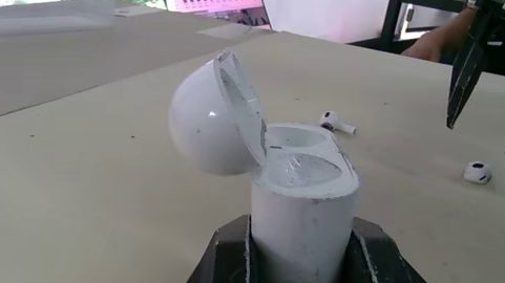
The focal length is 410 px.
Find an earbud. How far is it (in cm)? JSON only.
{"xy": [334, 118], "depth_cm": 31.3}
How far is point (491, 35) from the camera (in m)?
0.248
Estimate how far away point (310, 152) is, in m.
0.087
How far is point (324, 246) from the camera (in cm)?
7.6
